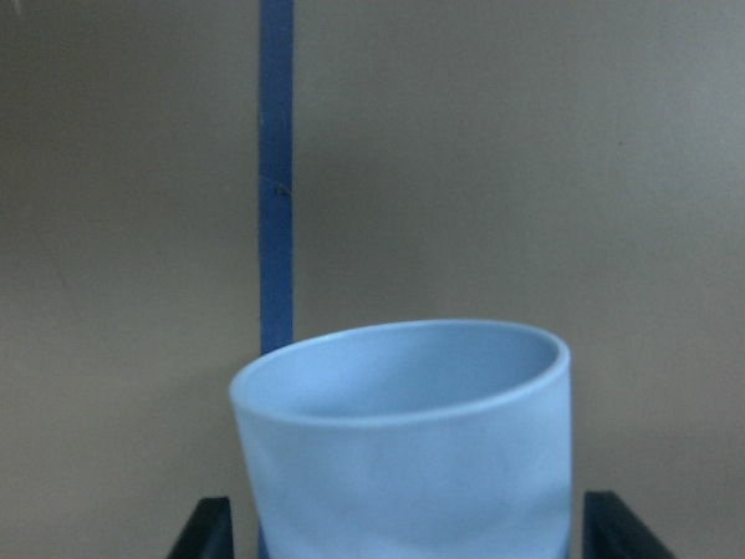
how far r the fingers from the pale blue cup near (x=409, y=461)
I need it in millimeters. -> 31 mm
